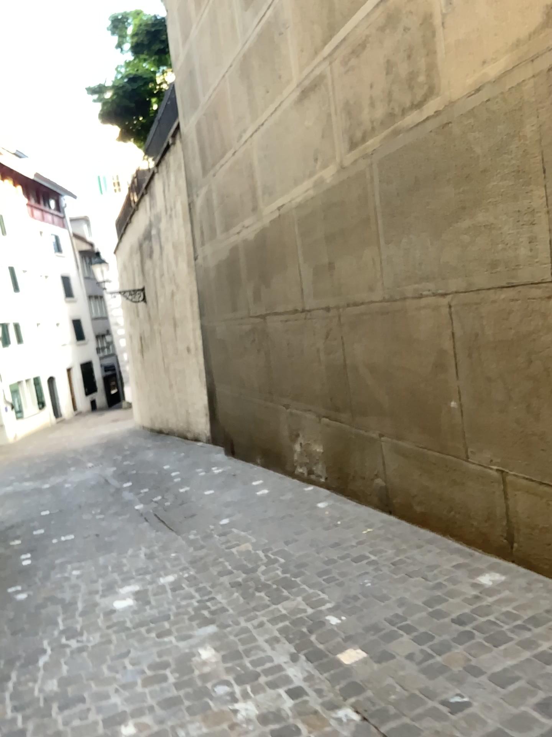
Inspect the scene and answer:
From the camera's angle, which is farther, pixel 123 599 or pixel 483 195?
pixel 123 599

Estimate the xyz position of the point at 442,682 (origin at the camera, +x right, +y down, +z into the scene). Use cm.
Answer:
(60, 115, 222)

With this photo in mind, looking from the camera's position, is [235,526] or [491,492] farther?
[235,526]

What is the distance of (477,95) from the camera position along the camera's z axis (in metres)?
2.81

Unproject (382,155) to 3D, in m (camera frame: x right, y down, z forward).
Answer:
(0.64, -1.21, 3.65)

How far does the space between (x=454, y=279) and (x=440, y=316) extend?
25cm

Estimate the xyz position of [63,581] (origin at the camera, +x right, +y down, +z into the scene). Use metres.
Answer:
(-1.37, 1.43, 4.01)

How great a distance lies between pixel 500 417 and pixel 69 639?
94.9 inches

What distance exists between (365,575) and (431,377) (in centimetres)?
116

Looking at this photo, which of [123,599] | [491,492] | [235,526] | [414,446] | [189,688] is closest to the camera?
[189,688]

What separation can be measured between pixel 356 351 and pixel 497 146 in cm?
192

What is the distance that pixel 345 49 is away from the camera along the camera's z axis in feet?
12.8

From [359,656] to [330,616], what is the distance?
410 mm

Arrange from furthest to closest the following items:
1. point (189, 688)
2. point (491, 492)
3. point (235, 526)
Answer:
1. point (235, 526)
2. point (491, 492)
3. point (189, 688)

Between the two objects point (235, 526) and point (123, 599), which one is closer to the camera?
point (123, 599)

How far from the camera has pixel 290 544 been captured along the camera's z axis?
4055 millimetres

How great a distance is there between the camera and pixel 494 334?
297 cm

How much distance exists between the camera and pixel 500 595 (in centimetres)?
274

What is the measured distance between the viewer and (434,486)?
3.69m

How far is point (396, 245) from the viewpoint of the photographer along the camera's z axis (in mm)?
3656

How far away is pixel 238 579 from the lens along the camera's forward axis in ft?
11.8

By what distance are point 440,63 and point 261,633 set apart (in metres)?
2.86

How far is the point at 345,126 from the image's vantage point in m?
4.04
